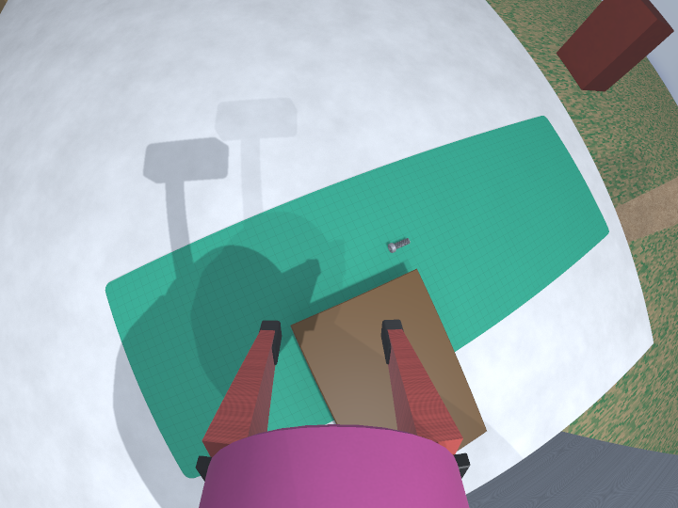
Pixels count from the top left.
<question>The bolt at pixel (397,245) is how far from the camera? (in millimetres)</question>
<answer>The camera is 315 mm from the bolt at pixel (397,245).</answer>
<question>Is point (211,139) more distant from the camera than 800 mm?</question>
<answer>no</answer>
<question>Estimate the camera's range to the box at pixel (361,362). (in millimetres)</question>
<answer>That's 265 mm.</answer>
<question>Estimate how far from the lens point (438,304) is. (in millimetres)</question>
<answer>The depth is 314 mm.</answer>
<question>Distance of point (14,433) from the lens? (in millimetres)</question>
<answer>Looks like 208 mm.</answer>
